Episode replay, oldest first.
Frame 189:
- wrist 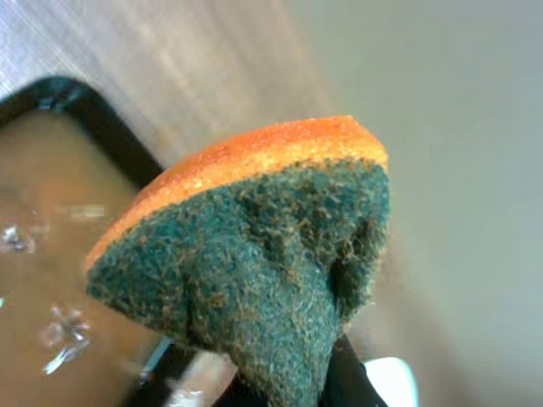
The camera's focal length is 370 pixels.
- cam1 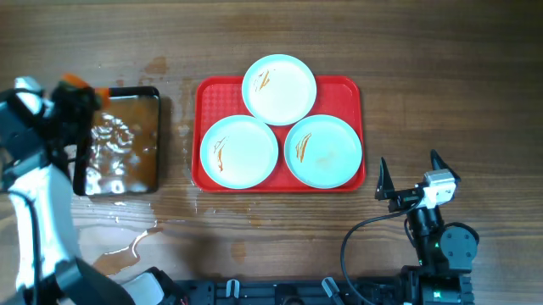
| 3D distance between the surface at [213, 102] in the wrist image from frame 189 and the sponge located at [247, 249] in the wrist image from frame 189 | 295mm |
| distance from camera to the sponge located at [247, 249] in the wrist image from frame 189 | 67mm |
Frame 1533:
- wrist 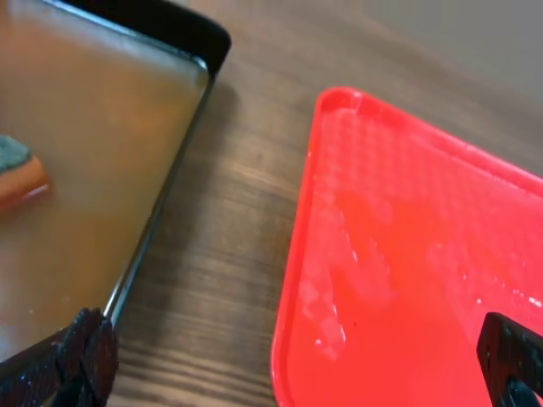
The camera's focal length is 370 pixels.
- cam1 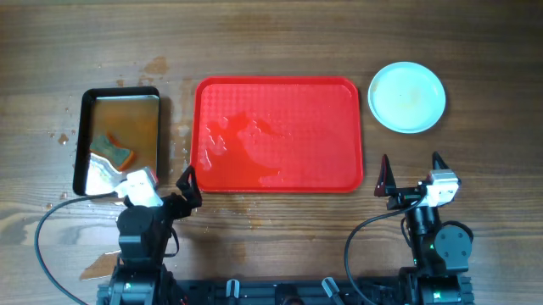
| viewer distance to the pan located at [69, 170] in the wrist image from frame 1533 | 208mm |
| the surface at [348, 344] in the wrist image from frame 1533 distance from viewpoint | 205mm |
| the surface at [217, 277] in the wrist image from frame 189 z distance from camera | 67mm |
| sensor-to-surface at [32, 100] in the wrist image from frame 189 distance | 222mm |
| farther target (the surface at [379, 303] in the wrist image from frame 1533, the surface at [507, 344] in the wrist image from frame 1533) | The surface at [379, 303] in the wrist image from frame 1533 |
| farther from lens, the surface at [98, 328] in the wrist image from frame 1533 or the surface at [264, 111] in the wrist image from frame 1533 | The surface at [264, 111] in the wrist image from frame 1533 |
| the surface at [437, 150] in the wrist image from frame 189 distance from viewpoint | 442mm |
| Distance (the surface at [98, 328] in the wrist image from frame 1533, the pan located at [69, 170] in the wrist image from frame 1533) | 143mm |
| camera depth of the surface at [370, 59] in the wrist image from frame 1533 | 425mm |
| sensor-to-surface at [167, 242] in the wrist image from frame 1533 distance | 207mm |
